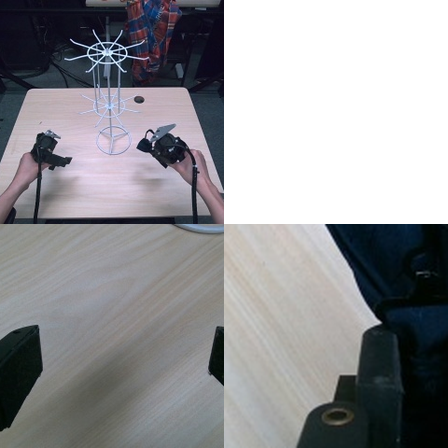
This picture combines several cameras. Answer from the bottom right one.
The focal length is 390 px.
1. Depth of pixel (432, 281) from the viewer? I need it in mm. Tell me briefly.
Pixel (432, 281) appears at a camera distance of 97 mm.
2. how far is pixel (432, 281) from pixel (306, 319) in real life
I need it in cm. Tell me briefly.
Measured point to point, pixel (306, 319) and pixel (432, 281) are 13.1 cm apart.
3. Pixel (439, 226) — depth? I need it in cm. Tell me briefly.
Looking through the camera, pixel (439, 226) is about 9.2 cm away.
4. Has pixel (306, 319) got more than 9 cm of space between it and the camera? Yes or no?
Yes
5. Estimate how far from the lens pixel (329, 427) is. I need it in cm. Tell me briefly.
Along the camera's viewing axis, pixel (329, 427) is 6.9 cm out.
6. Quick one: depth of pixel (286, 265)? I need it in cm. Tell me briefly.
Along the camera's viewing axis, pixel (286, 265) is 22.8 cm out.
